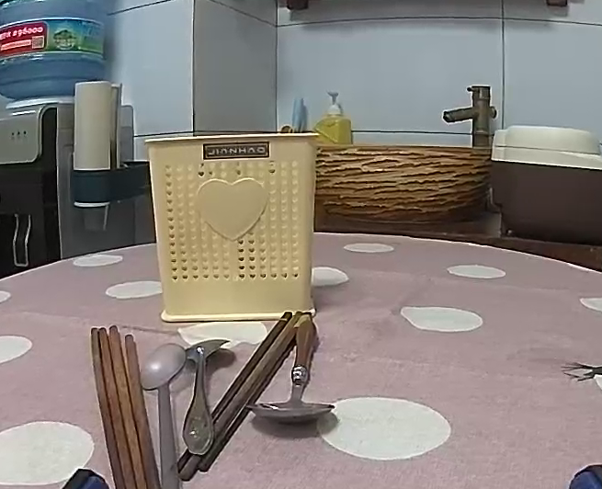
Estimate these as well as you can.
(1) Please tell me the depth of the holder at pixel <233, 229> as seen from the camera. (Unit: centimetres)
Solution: Around 45.9 cm
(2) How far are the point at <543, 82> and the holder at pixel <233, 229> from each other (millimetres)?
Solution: Around 1062 mm
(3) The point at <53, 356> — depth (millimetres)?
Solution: Around 393 mm
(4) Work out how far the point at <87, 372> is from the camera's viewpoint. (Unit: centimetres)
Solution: Around 36.3 cm
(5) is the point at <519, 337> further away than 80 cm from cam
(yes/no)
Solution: No
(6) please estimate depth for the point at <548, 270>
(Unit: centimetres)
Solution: Around 64.4 cm
